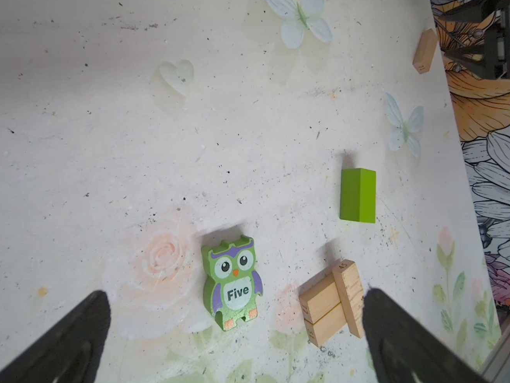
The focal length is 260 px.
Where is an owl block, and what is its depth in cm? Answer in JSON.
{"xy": [233, 286], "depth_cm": 24.0}
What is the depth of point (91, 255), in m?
0.208
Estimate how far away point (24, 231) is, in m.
0.190
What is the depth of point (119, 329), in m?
0.212
